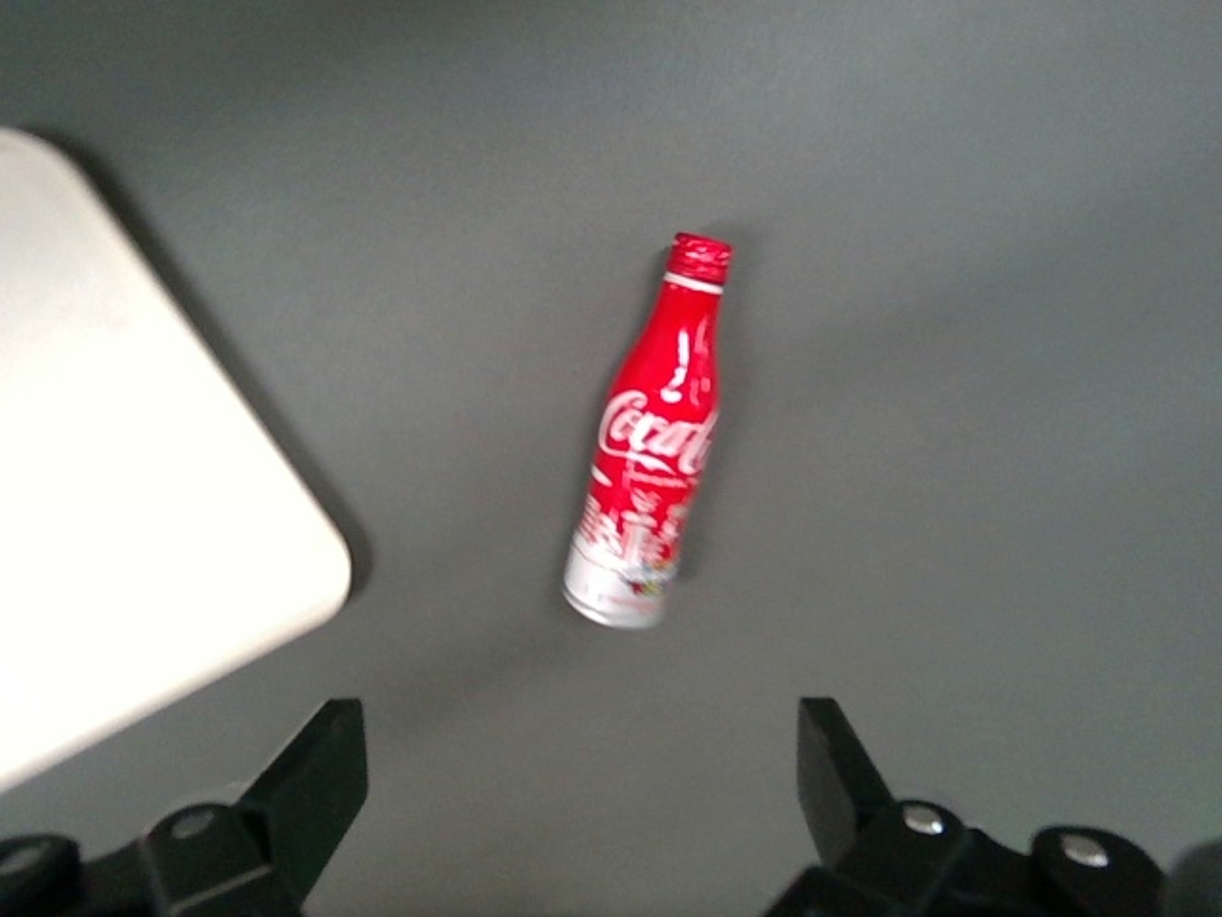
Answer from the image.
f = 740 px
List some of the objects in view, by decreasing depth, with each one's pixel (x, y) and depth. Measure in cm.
1. white rectangular board: [157, 541]; 38.3 cm
2. red coca-cola bottle: [659, 417]; 32.6 cm

